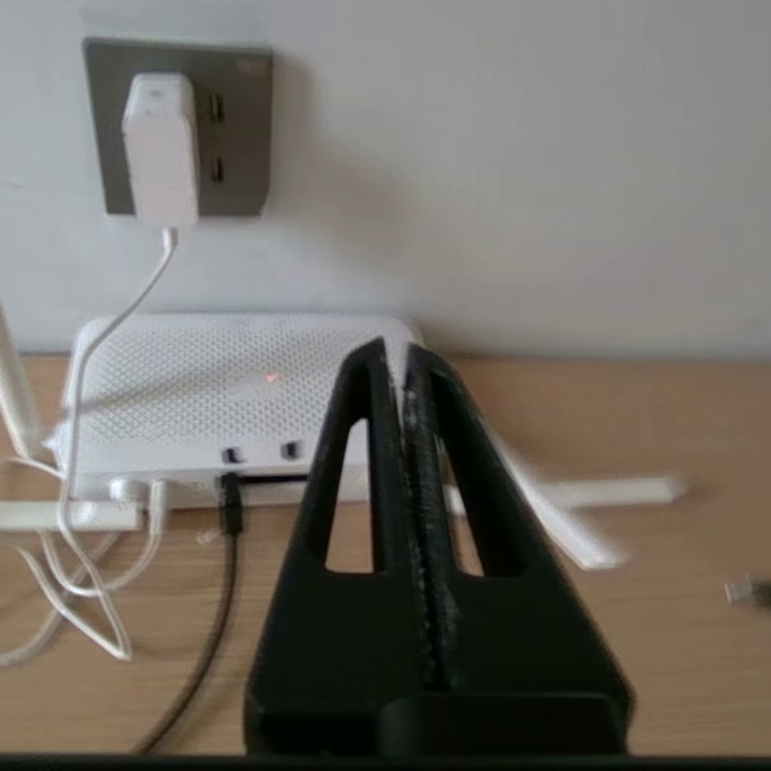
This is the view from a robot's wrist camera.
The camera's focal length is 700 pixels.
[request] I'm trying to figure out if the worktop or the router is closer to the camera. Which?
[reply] The worktop
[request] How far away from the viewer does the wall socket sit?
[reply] Around 0.342 metres
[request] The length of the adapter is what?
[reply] Around 0.068 metres
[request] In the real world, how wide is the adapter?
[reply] Around 0.032 metres
